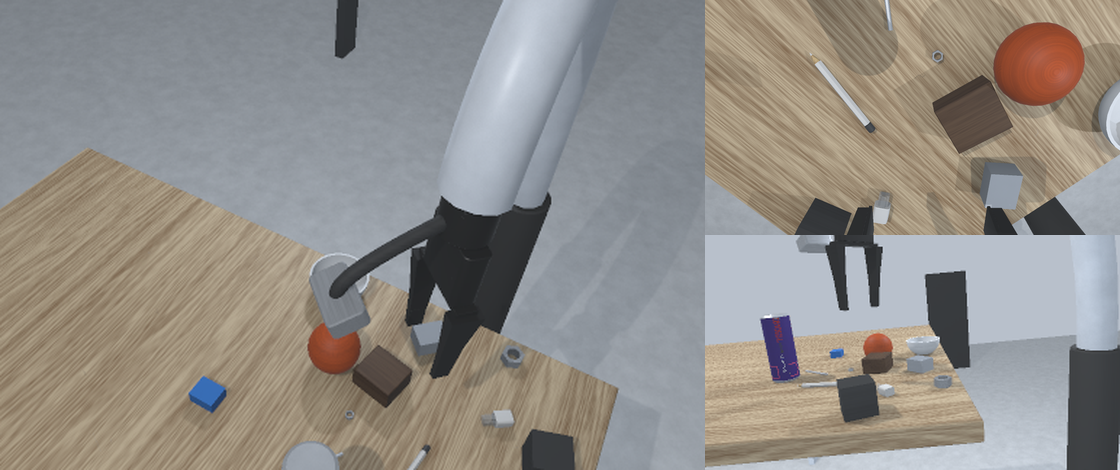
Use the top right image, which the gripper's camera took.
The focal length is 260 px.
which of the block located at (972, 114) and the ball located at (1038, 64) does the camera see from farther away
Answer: Looks like the block.
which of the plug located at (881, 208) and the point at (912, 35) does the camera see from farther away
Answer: Looks like the plug located at (881, 208).
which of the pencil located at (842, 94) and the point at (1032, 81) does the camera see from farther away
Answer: Looks like the pencil located at (842, 94).
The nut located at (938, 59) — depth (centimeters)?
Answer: Roughly 23.9 cm.
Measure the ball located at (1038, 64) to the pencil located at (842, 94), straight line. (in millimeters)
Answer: ~171 mm
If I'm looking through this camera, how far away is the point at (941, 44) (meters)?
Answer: That's 0.238 m.
